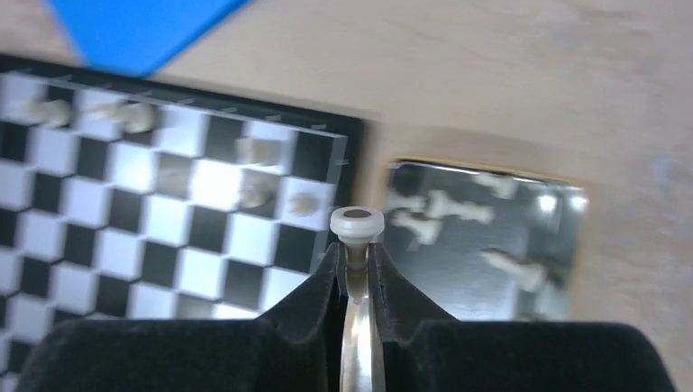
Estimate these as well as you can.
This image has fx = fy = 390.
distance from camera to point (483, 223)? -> Depth: 261 millimeters.
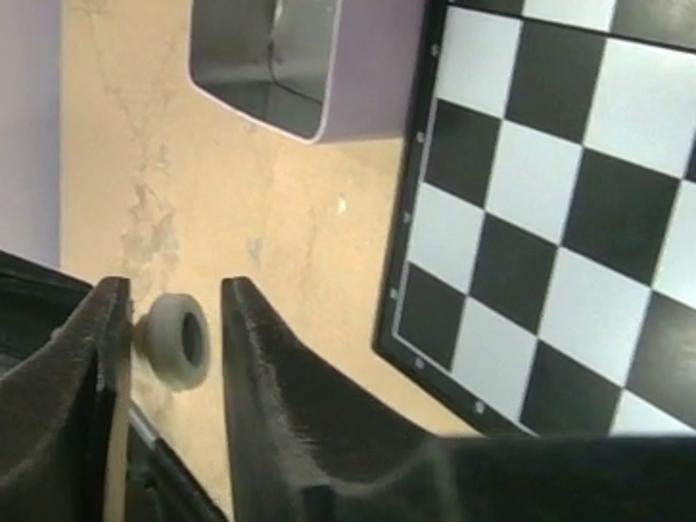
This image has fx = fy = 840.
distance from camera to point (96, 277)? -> Depth: 668 millimeters.
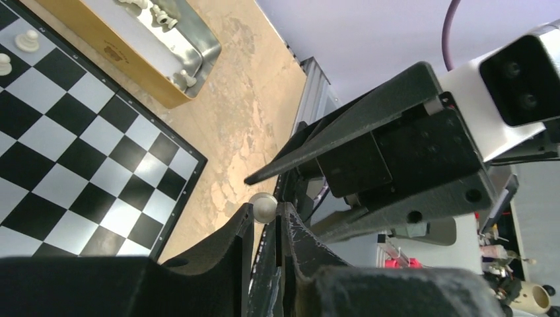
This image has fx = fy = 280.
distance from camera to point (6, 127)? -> Depth: 237 millimeters.
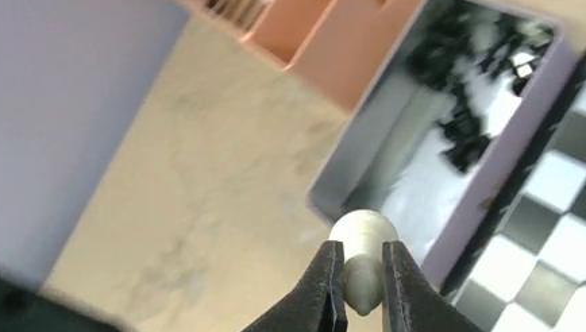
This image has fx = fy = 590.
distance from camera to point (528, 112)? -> Depth: 359 millimeters.
